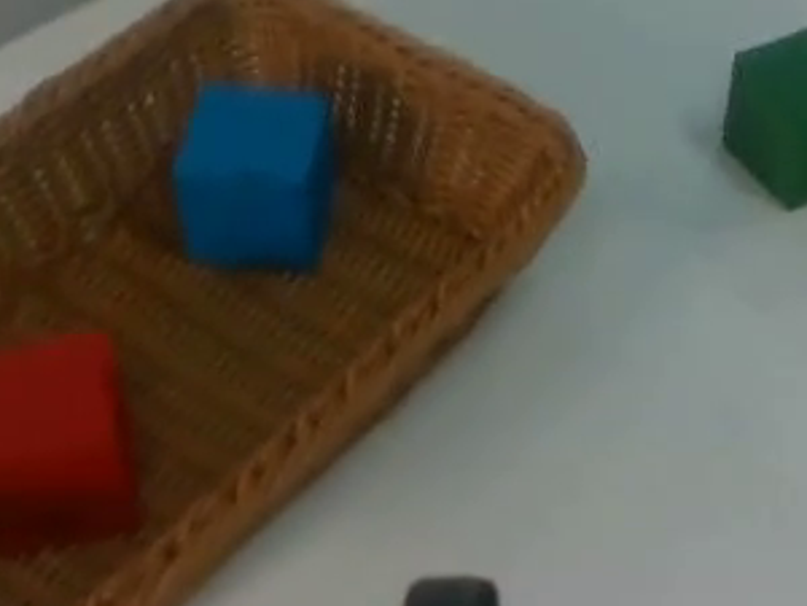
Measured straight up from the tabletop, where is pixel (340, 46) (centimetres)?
6.0 cm
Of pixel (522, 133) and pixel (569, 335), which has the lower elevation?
Pixel (569, 335)
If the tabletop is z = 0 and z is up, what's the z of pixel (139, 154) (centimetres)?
2.7 cm
